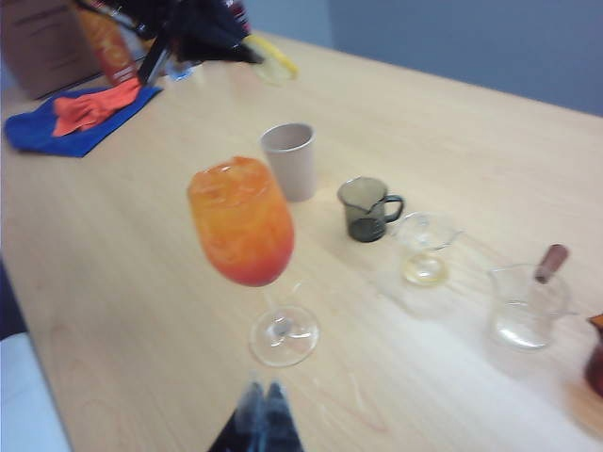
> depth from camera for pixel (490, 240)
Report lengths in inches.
about 19.9in
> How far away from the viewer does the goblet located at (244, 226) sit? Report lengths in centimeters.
about 30.8cm
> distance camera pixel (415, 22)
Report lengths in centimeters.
about 164.8cm
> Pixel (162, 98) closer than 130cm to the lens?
yep
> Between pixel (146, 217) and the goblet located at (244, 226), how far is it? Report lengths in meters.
about 0.400m
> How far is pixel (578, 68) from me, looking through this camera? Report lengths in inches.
about 51.0in
